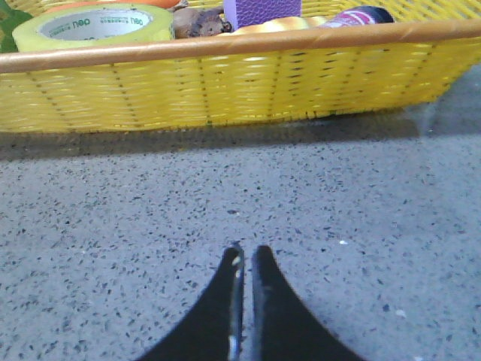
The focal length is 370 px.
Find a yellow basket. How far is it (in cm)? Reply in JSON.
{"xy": [297, 74], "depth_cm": 20.4}
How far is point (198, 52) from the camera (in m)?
0.183
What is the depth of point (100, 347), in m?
0.138
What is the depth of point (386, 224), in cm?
18.0
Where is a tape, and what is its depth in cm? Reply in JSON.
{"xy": [106, 24], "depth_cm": 31.1}
